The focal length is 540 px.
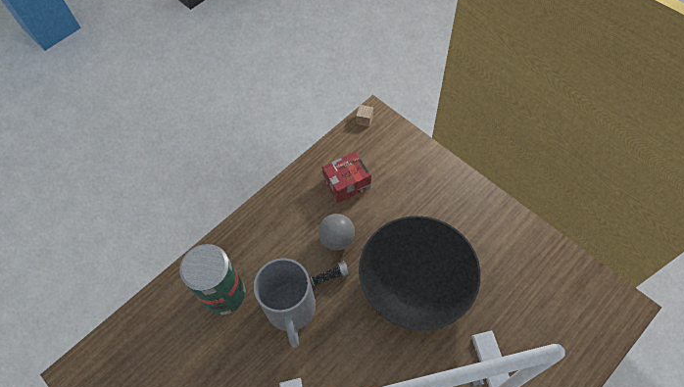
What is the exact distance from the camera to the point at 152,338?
2.599 ft

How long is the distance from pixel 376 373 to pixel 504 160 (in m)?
0.693

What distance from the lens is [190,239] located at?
1670 mm

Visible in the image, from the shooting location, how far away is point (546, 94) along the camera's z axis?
1.027 meters

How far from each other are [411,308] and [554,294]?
0.702 ft

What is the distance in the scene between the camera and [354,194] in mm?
891

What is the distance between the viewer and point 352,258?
841 mm

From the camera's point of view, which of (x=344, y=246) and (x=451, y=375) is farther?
(x=344, y=246)

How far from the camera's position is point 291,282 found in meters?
0.820

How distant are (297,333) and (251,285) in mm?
115

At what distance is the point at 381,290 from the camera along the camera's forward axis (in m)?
0.801

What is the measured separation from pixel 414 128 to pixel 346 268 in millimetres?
297

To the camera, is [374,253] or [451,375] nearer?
[451,375]

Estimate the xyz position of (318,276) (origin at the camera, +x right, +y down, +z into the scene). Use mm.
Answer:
(-35, 126, 811)

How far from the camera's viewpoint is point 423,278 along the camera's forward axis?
816 millimetres

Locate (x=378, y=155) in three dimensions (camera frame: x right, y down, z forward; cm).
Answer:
(6.4, -6.6, 93.1)

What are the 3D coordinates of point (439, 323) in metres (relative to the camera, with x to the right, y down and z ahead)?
(0.136, 0.182, 0.749)

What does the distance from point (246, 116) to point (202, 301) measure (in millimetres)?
1225

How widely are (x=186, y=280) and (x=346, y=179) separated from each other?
0.977 ft

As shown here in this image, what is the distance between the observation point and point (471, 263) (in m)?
0.775
